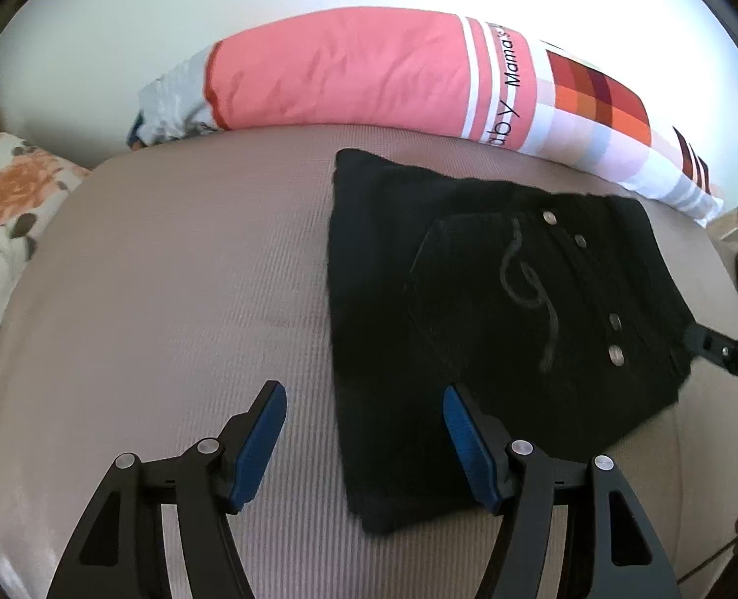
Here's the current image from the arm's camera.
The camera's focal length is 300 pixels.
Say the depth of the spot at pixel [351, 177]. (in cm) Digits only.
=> 18.9
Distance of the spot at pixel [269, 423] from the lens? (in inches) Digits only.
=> 3.7
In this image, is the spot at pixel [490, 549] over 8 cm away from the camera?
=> yes
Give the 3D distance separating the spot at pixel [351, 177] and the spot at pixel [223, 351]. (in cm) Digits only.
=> 13.6
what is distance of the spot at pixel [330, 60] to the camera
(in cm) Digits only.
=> 24.6
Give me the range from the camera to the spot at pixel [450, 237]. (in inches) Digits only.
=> 7.1
